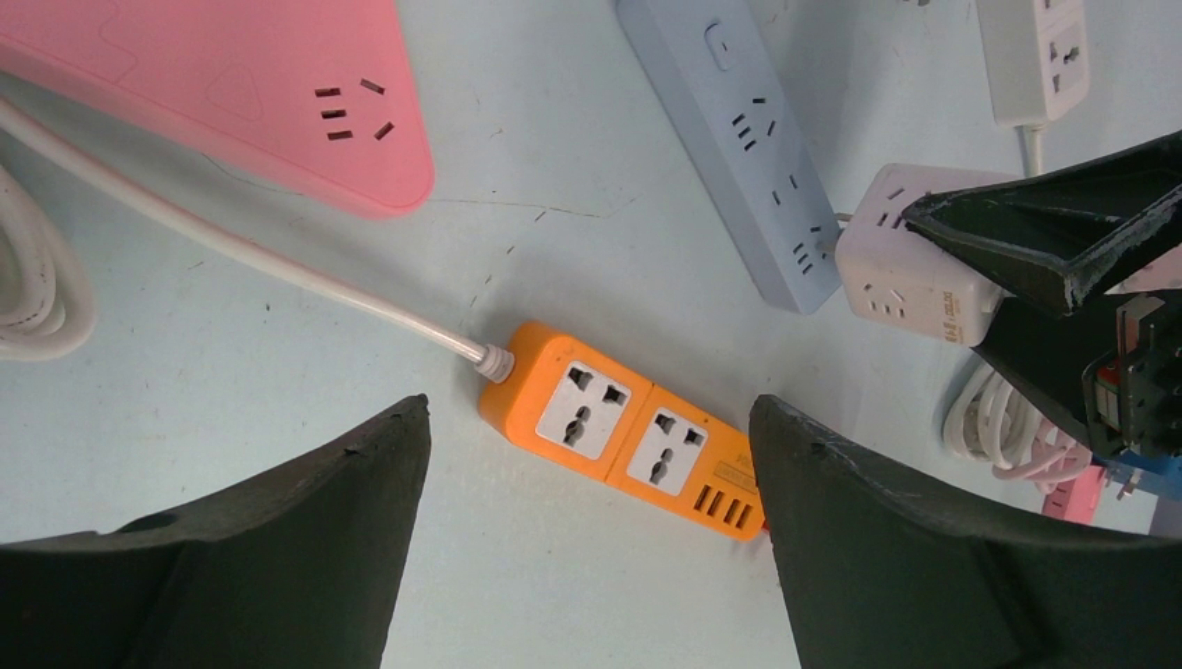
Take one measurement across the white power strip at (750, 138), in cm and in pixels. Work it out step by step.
True size ≈ 5.0 cm
Opposite edges: (696, 166), (793, 117)
Apparent size = sqrt((793 - 696)^2 + (166 - 117)^2) = 109 px
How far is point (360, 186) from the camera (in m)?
0.191
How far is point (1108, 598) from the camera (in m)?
0.049
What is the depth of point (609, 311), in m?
0.281
